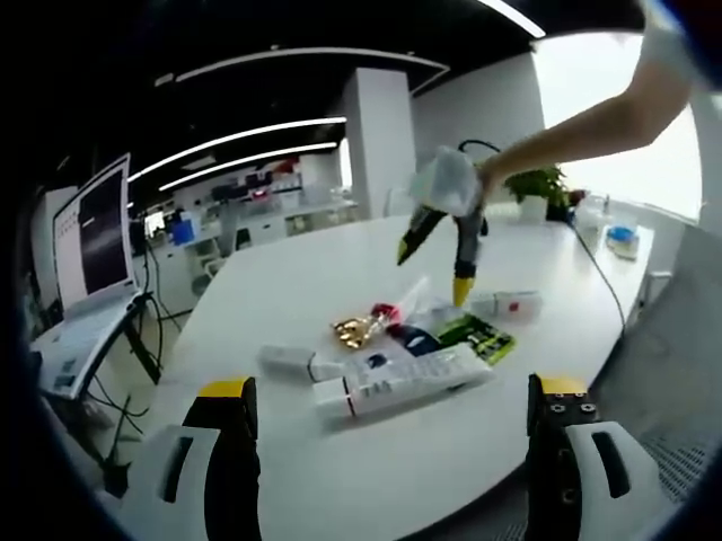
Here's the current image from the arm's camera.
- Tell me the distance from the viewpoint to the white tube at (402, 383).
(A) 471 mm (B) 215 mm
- B
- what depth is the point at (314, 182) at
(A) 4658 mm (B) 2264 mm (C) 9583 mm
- A
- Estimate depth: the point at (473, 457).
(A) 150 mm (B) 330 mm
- A
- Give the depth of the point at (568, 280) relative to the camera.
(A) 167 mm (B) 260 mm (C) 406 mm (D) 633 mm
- C
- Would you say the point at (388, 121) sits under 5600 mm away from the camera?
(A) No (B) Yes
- B
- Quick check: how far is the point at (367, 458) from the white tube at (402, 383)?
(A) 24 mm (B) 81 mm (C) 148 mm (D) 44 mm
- B
